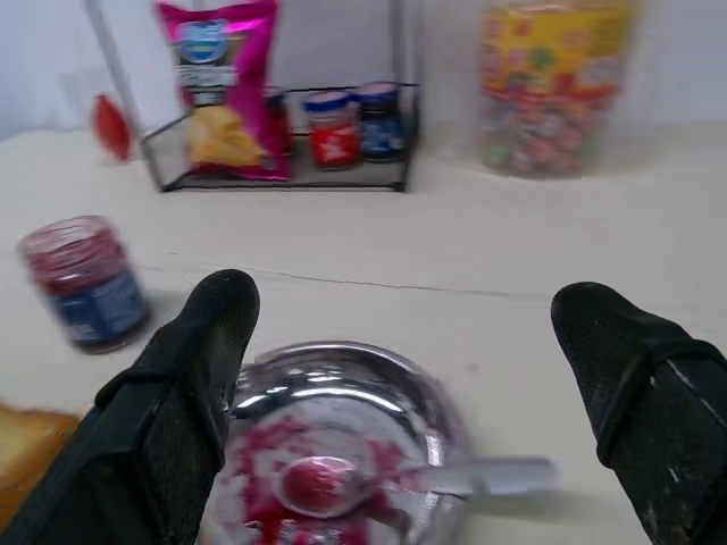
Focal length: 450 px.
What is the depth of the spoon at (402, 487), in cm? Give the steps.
Actual size ≈ 12.9 cm
Edge pixels: (273, 487), (559, 487)
Size in pixels = 559 − 273 = 286 px
Depth = focal length × actual size / size in pixels = 450 × 12.9 / 286 = 20.3 cm
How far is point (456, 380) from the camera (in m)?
0.26
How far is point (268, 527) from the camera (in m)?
0.19
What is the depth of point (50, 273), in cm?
26.5
